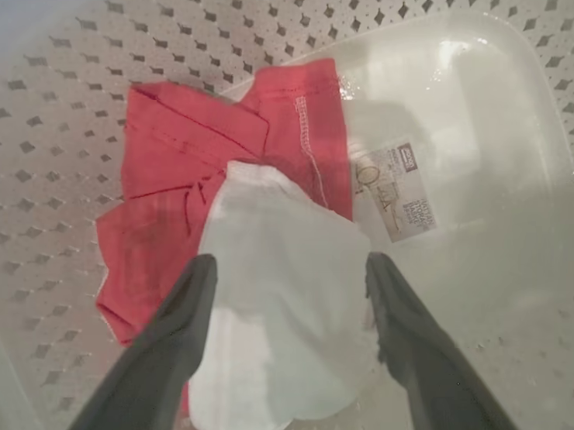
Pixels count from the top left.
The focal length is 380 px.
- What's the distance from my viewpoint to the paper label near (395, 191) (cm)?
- Looks like 23.6 cm.
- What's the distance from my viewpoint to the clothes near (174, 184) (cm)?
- Looks like 21.7 cm.
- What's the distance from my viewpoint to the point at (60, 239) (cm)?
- Looks like 19.4 cm.
